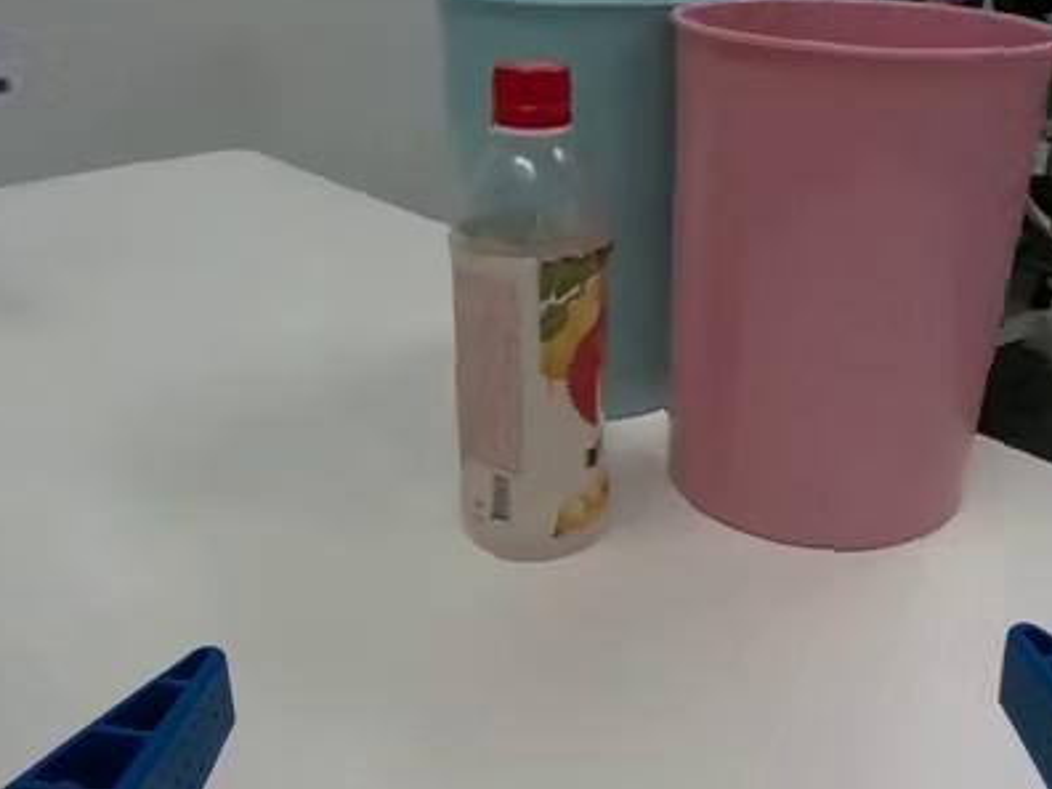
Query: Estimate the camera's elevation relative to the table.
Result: 11 in
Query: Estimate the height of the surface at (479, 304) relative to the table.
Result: 5 in
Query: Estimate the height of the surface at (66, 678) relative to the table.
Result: 0 in
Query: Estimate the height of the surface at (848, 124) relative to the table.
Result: 8 in
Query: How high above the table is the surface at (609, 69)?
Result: 7 in
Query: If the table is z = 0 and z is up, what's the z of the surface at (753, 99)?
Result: 8 in
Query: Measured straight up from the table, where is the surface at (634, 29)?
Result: 8 in
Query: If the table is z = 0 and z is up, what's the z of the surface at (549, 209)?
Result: 6 in
